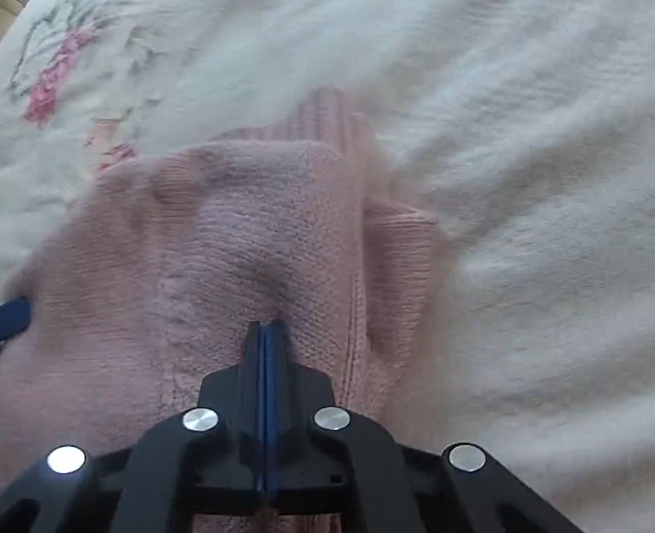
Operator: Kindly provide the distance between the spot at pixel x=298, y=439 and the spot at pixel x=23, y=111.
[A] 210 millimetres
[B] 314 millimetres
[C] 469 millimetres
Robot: C
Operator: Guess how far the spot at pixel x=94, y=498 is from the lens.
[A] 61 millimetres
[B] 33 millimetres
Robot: A
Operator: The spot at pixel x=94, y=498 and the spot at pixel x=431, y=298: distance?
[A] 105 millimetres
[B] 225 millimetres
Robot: A
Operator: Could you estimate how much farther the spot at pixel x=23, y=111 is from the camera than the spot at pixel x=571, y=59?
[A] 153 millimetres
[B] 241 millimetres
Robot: B
